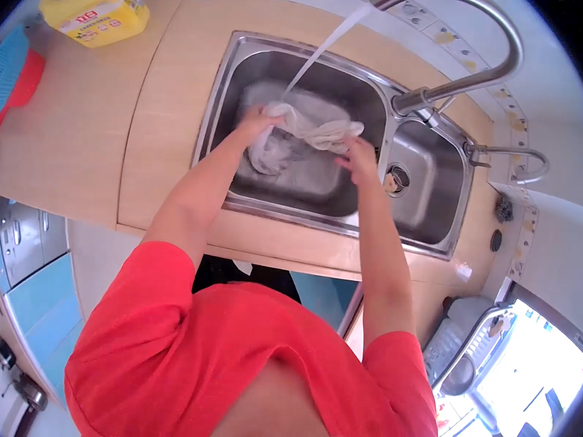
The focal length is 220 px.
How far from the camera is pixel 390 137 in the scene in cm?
44.7

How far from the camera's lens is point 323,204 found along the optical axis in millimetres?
595

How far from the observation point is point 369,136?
0.565 metres

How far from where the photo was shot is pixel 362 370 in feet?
0.683

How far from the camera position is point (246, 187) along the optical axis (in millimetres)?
562

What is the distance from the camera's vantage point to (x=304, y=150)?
0.577 metres

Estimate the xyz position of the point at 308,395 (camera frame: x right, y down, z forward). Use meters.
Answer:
(0.020, 0.162, 0.158)

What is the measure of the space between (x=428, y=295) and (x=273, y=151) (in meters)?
0.618

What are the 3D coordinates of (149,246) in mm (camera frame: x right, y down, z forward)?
(-151, 29, 202)

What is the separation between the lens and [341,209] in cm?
59.8

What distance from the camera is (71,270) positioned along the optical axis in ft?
3.208

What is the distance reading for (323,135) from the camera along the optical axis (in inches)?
20.43

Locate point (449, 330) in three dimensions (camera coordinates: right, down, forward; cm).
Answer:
(47.7, 31.7, 47.4)
